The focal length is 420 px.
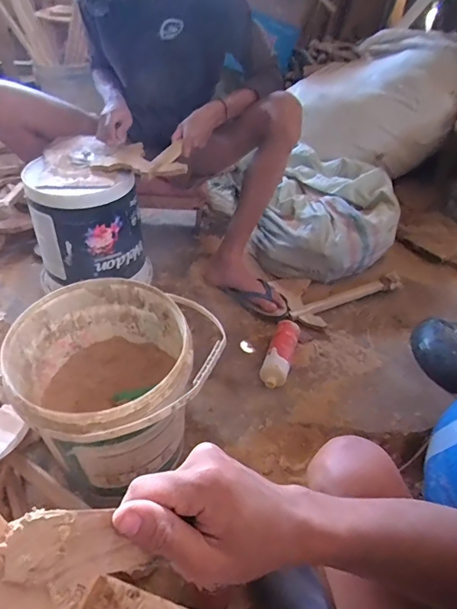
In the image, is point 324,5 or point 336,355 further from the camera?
point 324,5

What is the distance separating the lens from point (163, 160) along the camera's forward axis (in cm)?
98.2

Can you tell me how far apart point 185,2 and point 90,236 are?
60.9cm

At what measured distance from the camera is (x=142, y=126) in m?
1.197

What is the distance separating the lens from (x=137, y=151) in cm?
107.2

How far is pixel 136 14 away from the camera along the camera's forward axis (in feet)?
3.336

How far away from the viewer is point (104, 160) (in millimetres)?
1025

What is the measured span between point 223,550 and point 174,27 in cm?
117.2

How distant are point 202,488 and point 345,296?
1.070m

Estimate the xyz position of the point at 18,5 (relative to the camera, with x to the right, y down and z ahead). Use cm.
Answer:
(-85.3, -121.5, 170.5)

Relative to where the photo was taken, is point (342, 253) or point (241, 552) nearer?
point (241, 552)

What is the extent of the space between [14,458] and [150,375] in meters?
0.295

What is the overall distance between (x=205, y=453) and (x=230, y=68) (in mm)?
1087

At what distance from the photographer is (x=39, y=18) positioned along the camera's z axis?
68.82 inches

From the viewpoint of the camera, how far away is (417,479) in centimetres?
92.4

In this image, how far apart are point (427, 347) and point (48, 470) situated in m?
0.921

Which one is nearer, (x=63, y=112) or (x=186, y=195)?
(x=63, y=112)

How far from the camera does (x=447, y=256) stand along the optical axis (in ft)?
4.869

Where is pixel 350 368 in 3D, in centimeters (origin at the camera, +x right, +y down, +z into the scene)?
(31.5, 16.5, 108.3)

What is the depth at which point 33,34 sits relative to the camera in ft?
5.897

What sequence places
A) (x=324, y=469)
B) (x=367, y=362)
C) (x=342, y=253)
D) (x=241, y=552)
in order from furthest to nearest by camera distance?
(x=342, y=253) → (x=367, y=362) → (x=324, y=469) → (x=241, y=552)

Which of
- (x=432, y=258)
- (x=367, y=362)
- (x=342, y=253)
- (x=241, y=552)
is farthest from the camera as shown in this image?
(x=432, y=258)

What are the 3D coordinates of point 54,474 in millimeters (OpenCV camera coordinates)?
(-336, 328, 808)
